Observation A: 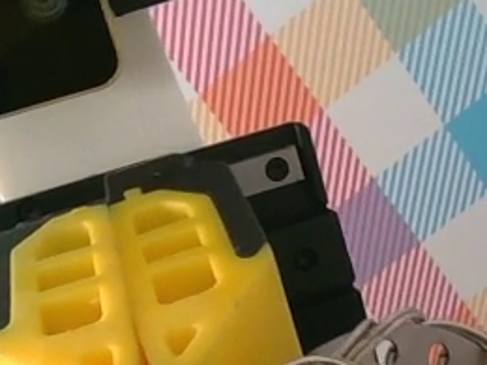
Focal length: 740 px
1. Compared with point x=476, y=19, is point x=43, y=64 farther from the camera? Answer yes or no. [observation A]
no
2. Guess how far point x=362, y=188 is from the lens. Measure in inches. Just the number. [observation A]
29.8
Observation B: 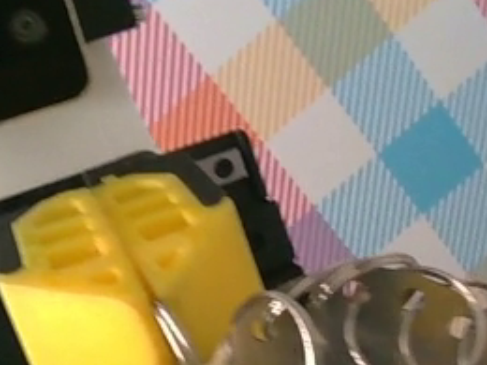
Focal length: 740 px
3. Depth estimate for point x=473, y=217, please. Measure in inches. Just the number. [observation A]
30.2
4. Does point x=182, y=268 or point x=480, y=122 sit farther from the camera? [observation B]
point x=480, y=122
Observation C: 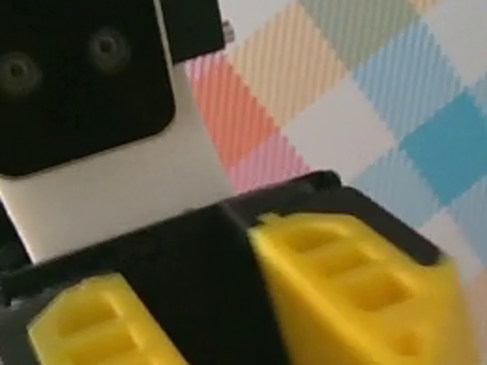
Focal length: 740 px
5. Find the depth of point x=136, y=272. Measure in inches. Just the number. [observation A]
5.0
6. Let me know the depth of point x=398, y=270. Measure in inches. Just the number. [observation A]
30.4
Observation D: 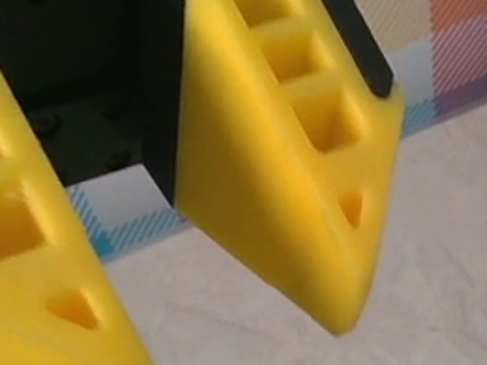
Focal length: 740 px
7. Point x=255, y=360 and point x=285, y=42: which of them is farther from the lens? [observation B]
point x=285, y=42
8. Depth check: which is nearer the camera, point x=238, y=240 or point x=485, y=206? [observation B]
point x=238, y=240
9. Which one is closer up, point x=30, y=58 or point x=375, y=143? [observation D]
point x=375, y=143
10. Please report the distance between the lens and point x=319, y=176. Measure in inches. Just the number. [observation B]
31.2
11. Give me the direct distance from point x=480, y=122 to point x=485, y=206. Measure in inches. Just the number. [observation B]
3.7
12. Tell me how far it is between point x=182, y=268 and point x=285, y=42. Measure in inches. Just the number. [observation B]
25.9
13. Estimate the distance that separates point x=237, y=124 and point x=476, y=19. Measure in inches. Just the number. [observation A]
9.9
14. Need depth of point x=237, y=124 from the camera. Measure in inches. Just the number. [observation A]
29.1
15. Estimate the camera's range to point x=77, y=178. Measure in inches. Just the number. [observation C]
6.6
